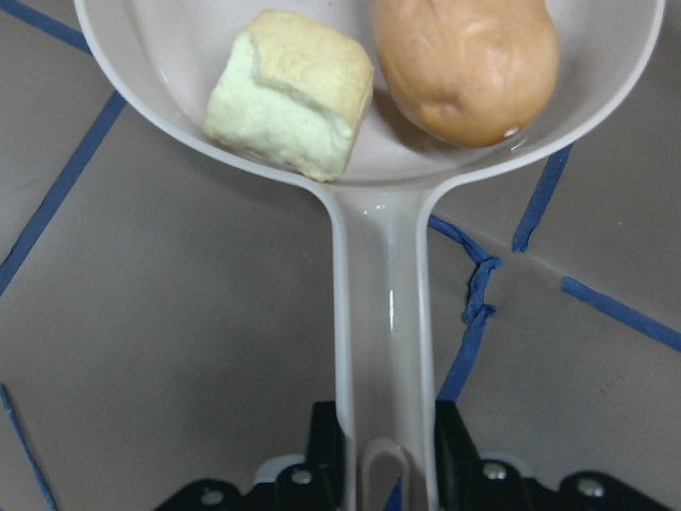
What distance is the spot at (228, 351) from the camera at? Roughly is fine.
Around 26 centimetres.

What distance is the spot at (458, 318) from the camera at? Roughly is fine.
Around 26 centimetres.

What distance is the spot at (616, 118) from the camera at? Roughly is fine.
Around 29 centimetres.

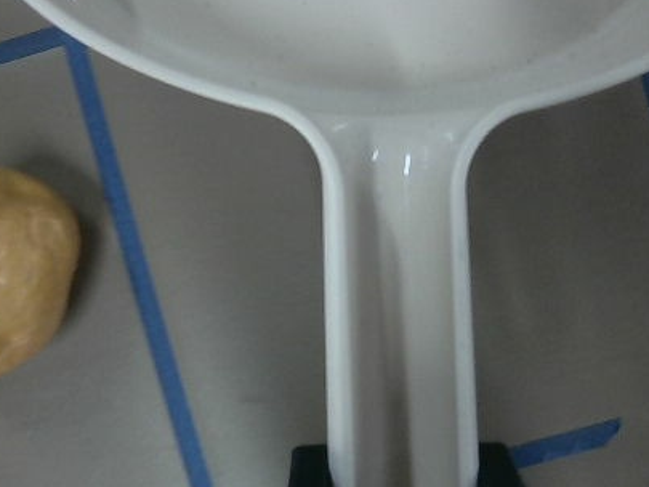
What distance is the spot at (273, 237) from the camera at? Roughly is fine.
Around 33 centimetres.

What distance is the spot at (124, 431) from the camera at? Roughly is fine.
Around 34 centimetres.

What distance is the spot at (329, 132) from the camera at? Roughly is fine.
Around 15 centimetres.

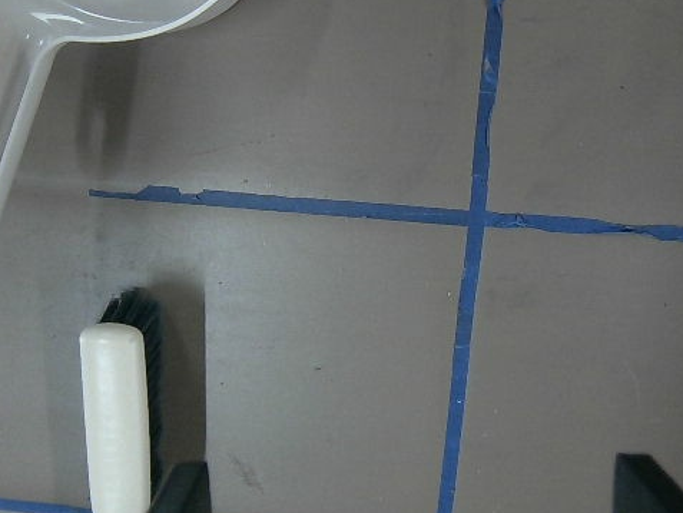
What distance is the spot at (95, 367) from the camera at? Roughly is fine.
Around 40 centimetres.

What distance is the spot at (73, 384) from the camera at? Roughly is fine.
Around 47 centimetres.

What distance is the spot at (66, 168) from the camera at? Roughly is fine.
Around 44 centimetres.

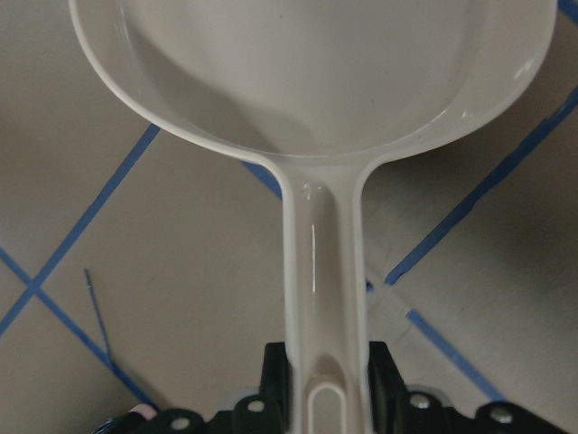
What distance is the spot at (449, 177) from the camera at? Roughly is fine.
Around 33 centimetres.

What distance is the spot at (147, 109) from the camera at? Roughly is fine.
Around 18 centimetres.

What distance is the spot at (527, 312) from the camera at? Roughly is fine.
Around 33 centimetres.

